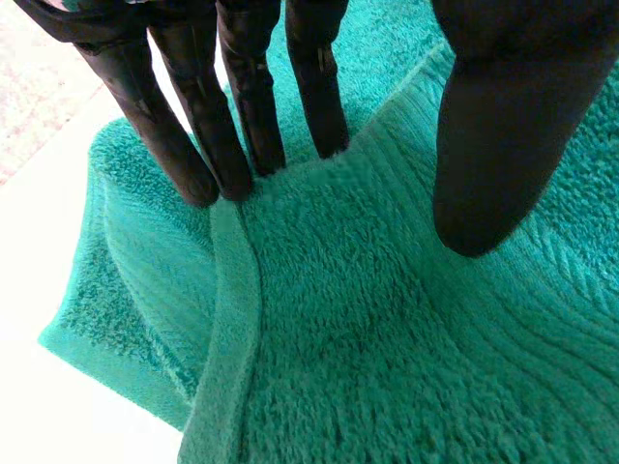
Quick sanity check: point (x=45, y=55) more than 300 mm out from the camera? Write 1 for yes and 0 for no.
Answer:
1
What's nearer the camera in this picture, point (x=8, y=127) or point (x=12, y=289)?
Answer:
point (x=12, y=289)
What distance is there between point (x=8, y=127) and point (x=73, y=170)?
Answer:
128 mm
